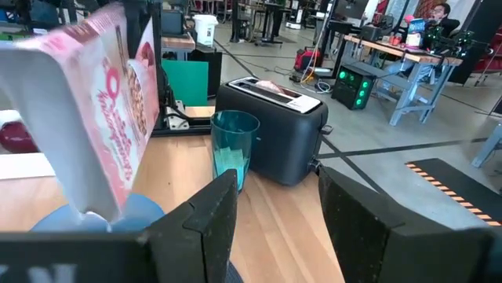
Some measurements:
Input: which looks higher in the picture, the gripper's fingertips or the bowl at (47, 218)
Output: The gripper's fingertips
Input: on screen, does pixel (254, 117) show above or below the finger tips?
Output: Above
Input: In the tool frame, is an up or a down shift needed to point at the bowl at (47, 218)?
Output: Down
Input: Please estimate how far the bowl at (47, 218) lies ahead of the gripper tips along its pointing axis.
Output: 18.5 cm
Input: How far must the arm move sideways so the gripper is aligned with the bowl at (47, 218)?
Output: Left: 28.5 cm
